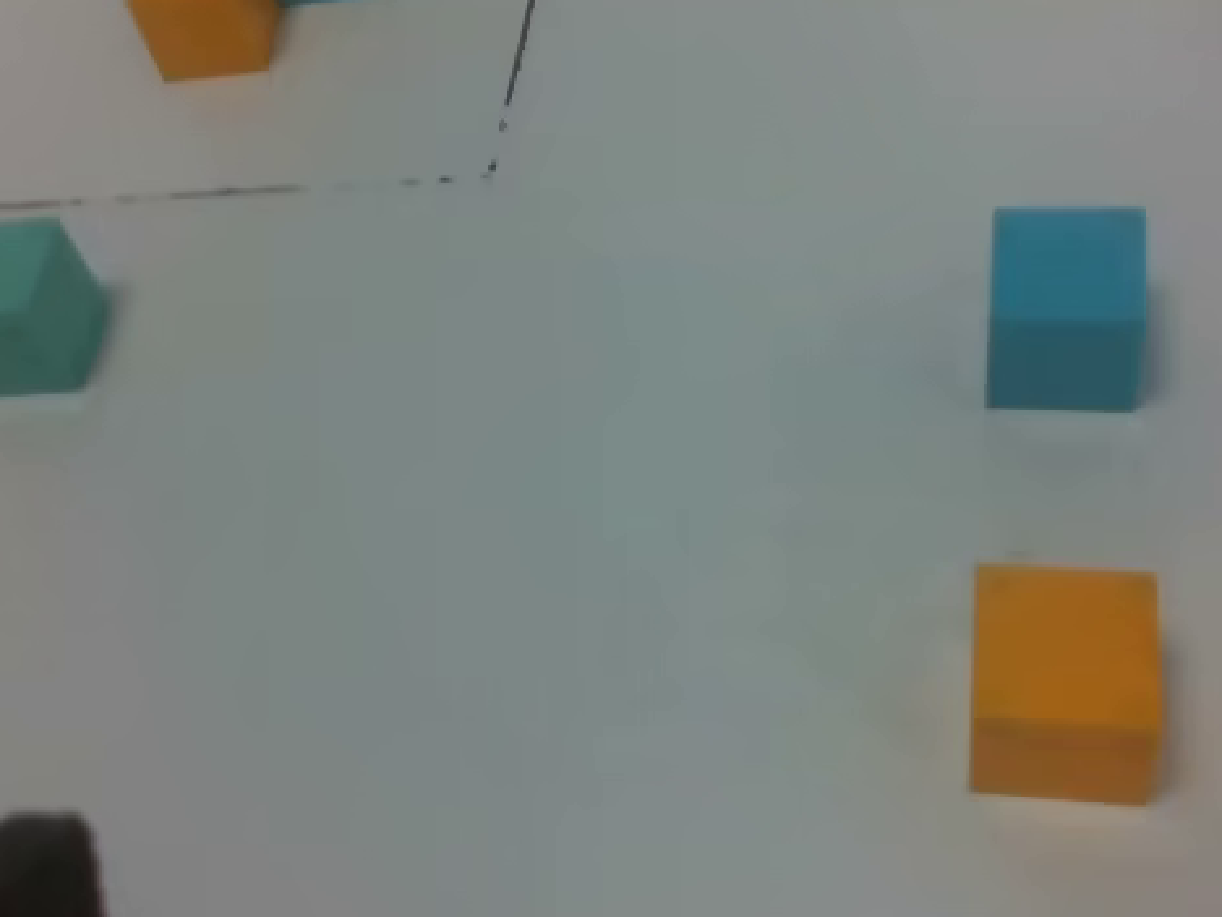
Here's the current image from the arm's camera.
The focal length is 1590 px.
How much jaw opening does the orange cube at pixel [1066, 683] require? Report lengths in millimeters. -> 41 millimetres.
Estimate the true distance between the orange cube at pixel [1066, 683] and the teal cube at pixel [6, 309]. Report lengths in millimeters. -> 318 millimetres.
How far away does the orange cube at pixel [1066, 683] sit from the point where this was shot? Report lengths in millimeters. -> 353 millimetres.
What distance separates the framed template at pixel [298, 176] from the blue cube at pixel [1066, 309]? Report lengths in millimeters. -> 271 millimetres.
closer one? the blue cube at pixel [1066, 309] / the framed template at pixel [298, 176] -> The blue cube.
